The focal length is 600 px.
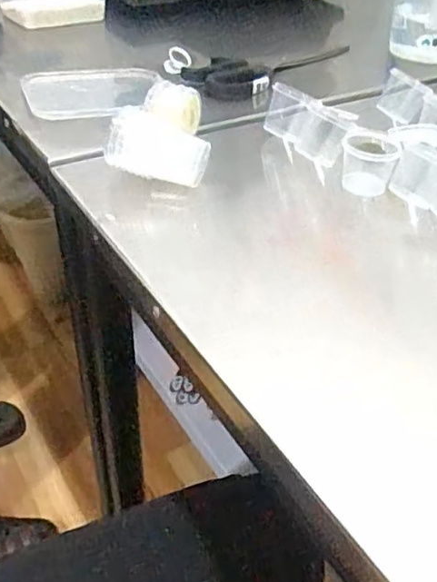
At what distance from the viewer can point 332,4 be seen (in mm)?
815

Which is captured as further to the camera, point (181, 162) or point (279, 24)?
point (279, 24)

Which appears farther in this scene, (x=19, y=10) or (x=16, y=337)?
(x=16, y=337)

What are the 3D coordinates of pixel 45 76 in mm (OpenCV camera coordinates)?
(-138, -174, 503)

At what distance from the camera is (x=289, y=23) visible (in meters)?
0.812

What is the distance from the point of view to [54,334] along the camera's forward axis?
1.294 meters

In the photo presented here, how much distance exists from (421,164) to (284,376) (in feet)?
0.561

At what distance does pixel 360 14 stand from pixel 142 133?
0.616 meters

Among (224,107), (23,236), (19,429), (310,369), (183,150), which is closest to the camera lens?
(183,150)

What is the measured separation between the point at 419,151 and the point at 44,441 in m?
0.930

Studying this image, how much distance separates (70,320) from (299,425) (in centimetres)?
95.3

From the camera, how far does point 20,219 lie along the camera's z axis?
1.227 meters

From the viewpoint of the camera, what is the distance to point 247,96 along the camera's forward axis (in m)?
0.497

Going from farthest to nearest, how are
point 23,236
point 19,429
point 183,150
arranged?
point 23,236 → point 19,429 → point 183,150

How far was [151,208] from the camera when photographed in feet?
1.276

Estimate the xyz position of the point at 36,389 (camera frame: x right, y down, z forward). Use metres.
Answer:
(-0.347, 0.189, 1.227)

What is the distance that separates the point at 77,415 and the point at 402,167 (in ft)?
3.124

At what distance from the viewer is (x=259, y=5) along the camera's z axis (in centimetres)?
76.3

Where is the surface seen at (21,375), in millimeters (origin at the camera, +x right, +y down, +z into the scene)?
(-384, 166, 1253)

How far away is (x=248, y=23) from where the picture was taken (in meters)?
0.781

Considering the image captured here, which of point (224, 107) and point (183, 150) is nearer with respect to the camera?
point (183, 150)

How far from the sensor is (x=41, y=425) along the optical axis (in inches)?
46.07

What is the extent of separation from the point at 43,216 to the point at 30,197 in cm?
4.4
